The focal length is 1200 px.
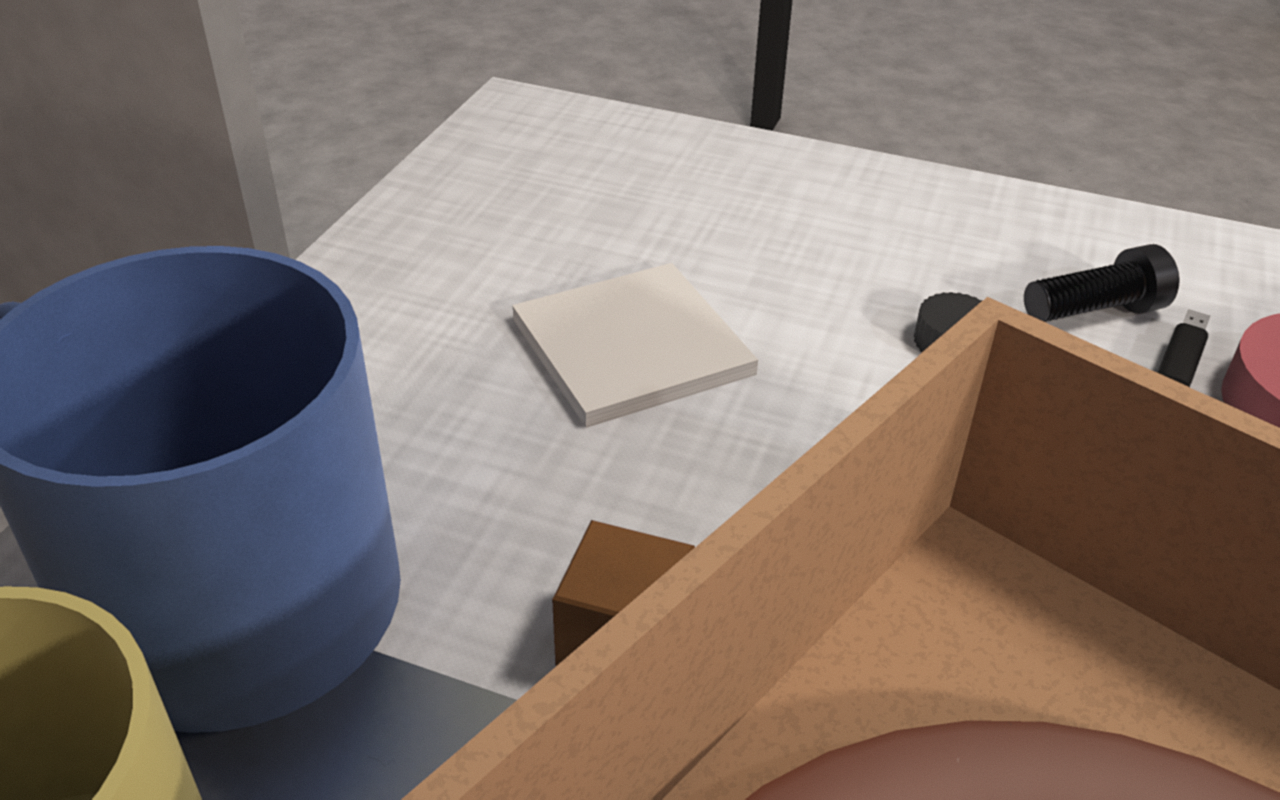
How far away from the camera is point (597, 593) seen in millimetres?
309

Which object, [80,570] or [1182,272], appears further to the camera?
[1182,272]

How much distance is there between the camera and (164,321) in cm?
32.8

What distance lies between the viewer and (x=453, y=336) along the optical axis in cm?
43.8

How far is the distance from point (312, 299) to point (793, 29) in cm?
229.5

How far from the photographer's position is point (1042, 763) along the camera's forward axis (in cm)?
28.9

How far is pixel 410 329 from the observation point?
1.446 feet

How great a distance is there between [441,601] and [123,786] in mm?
136

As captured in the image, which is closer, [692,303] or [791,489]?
[791,489]

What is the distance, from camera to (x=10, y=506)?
269mm

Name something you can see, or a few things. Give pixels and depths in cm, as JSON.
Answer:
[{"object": "mug", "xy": [231, 535], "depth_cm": 26.9}, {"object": "plug", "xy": [1185, 348], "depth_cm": 42.1}]

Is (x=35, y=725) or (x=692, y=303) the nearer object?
(x=35, y=725)

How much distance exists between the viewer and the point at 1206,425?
298mm

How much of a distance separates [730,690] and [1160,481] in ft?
0.413

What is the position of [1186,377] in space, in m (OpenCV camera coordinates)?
(0.186, -0.008, 0.410)

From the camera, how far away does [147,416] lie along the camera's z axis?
0.342 meters

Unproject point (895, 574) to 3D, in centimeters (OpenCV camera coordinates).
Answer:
(7.4, 5.1, 35.1)

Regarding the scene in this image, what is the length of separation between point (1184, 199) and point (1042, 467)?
184.1 centimetres
